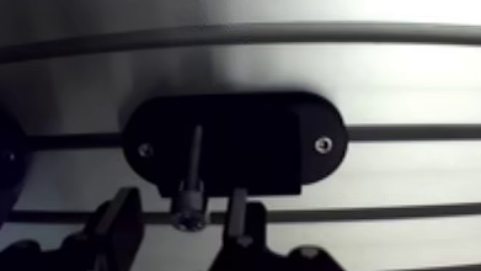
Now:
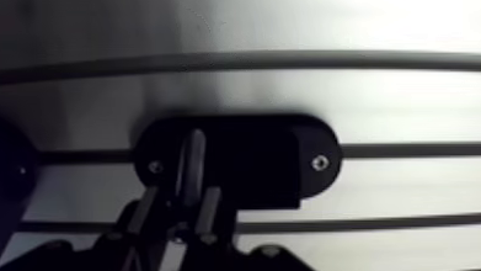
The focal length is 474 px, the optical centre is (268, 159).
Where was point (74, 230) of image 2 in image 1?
[68, 220]
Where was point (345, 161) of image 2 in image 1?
[350, 144]
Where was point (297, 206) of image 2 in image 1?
[297, 193]
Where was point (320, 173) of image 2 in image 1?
[323, 156]
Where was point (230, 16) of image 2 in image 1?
out of view
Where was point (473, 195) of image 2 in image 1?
out of view
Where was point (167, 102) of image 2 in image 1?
[163, 81]
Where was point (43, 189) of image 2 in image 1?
[35, 175]
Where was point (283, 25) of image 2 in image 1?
out of view
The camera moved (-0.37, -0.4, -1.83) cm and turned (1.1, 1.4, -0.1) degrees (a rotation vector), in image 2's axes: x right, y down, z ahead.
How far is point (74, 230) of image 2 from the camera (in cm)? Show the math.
Same point in image 1: (68, 220)
Lens distortion: too large to triangulate
Depth: about 27.3 cm
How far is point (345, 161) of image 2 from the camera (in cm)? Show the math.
Same point in image 1: (350, 144)
Lens distortion: small
With the camera's turn undone = (350, 144) rotated by (-1.1, -1.4, 0.1) degrees = (338, 153)
Parallax in y = 153 - 161 = -8 px, too small to triangulate
Depth: about 24.4 cm
